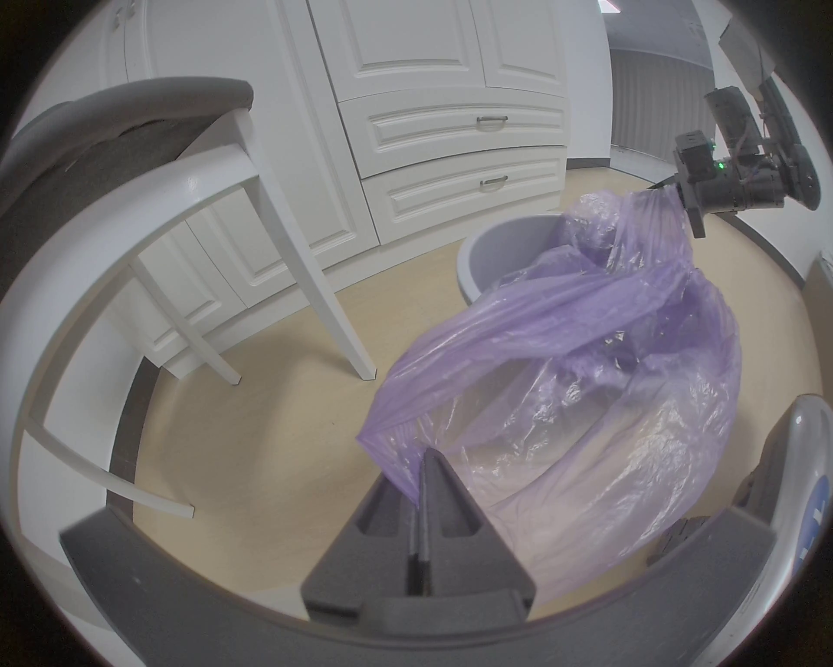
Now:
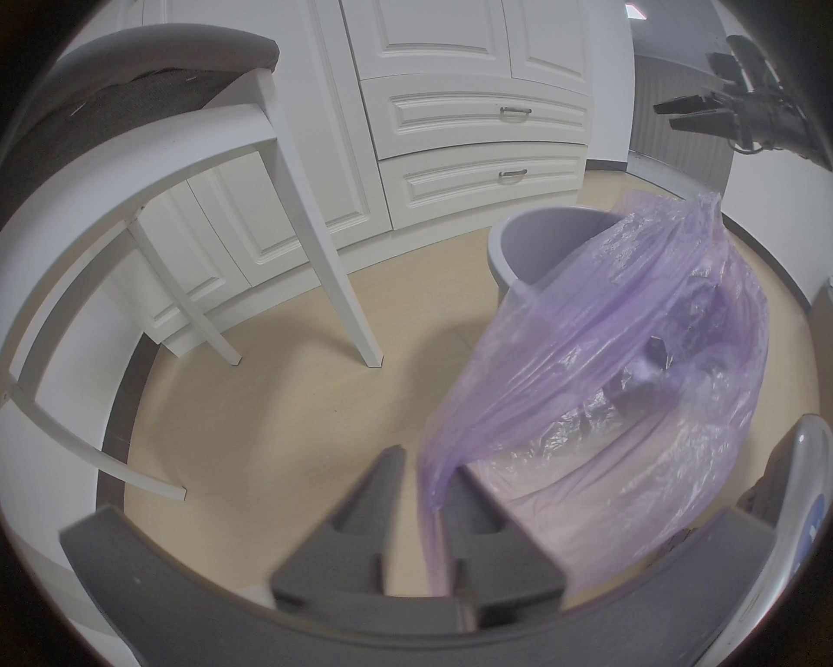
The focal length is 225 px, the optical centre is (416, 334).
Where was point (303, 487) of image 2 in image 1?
[305, 498]
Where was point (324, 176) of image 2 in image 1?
[310, 198]
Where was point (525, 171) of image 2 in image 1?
[505, 177]
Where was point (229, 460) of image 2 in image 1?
[234, 477]
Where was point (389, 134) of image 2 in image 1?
[370, 153]
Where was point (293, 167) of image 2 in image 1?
[276, 200]
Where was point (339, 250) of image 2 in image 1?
[326, 270]
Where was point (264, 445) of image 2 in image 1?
[267, 460]
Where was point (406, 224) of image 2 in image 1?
[393, 238]
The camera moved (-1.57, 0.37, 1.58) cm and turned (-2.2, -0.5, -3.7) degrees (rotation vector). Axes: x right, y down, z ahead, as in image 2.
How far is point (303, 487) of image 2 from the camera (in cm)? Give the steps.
Match in image 1: (305, 498)
Lens distortion: too large to triangulate
Depth by eye ≈ 27.3 cm
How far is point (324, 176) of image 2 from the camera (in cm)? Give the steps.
Match in image 1: (310, 198)
Lens distortion: too large to triangulate
Depth by eye ≈ 40.7 cm
